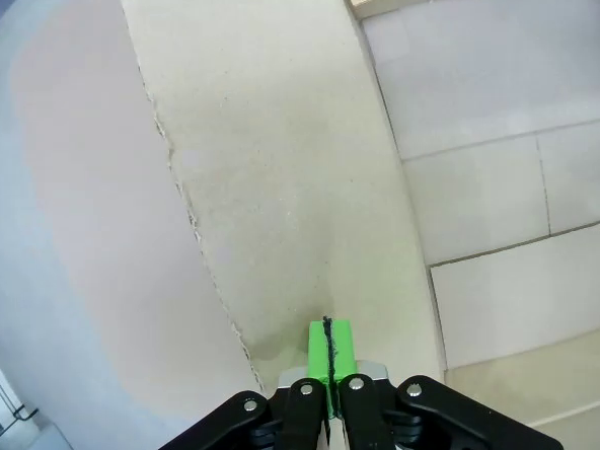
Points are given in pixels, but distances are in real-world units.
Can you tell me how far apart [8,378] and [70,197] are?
11.491ft

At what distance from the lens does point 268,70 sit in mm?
174

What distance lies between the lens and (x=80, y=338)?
6.011 feet

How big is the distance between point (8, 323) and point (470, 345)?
303.6 cm

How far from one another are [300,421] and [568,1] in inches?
14.19

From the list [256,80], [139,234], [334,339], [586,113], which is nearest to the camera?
[334,339]

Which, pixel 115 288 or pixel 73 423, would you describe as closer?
pixel 115 288

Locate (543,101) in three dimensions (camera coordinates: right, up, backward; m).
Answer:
(0.203, 0.104, -0.248)

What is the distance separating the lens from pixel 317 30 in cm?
17.3

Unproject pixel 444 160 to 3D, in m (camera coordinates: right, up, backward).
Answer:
(0.120, 0.054, -0.287)

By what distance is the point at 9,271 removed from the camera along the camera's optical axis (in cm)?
188.7

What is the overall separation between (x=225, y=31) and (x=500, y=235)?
0.881 ft

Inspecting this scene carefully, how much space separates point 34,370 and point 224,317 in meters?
2.858

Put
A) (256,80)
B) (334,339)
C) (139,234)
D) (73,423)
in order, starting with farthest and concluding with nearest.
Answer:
1. (73,423)
2. (139,234)
3. (256,80)
4. (334,339)

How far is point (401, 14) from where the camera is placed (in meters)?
0.260

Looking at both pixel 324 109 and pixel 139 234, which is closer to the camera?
pixel 324 109

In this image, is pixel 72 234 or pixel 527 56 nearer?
pixel 527 56

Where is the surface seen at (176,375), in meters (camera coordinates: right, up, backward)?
(-0.164, -0.201, -0.445)

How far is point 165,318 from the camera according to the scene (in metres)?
0.417

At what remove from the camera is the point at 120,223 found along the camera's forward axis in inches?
15.50

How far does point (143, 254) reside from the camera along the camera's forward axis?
397 millimetres

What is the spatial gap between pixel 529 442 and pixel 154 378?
1.644 ft

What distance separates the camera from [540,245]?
0.280 meters
